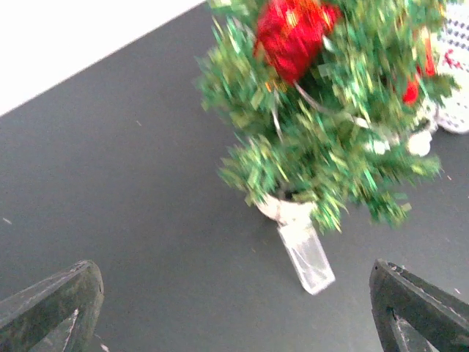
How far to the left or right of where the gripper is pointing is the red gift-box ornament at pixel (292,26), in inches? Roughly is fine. 1 in right
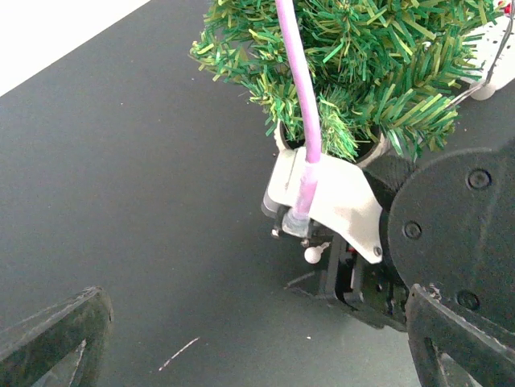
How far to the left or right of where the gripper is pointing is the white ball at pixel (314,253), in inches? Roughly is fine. 2 in right
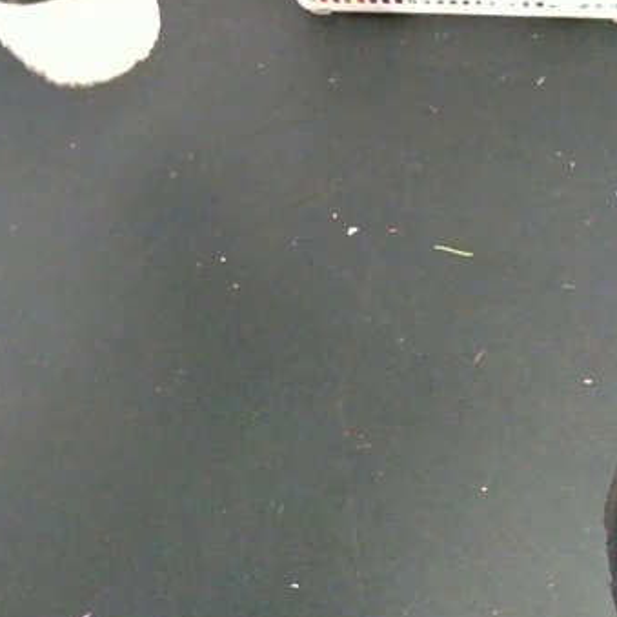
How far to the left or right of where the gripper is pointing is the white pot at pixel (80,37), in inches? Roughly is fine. 5 in left
